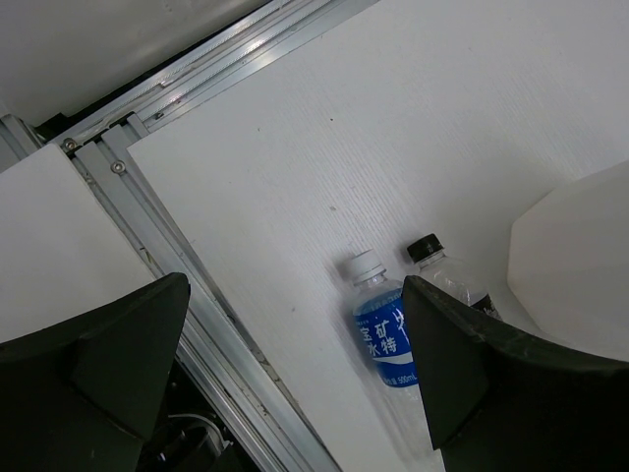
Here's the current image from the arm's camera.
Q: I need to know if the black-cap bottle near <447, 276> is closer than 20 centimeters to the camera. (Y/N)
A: N
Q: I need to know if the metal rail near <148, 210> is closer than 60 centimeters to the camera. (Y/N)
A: Y
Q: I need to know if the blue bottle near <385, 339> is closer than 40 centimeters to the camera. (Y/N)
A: Y
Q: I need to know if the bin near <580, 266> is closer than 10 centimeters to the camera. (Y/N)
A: N
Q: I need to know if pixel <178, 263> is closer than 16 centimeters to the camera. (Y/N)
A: N
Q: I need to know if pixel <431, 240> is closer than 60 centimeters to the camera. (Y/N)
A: Y
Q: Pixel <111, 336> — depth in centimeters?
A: 9.4 centimeters
